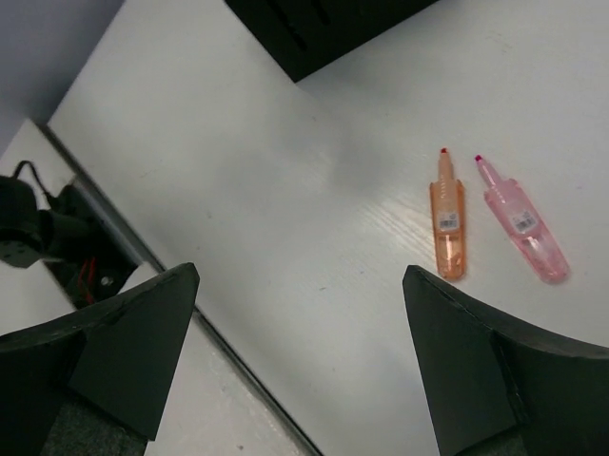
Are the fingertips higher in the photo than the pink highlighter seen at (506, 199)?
no
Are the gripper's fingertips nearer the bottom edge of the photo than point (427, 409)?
no
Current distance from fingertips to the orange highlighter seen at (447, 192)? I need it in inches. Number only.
8.1
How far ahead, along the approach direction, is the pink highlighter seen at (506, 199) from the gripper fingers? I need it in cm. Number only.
12.3
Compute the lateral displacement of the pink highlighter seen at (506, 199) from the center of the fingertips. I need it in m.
right 0.157
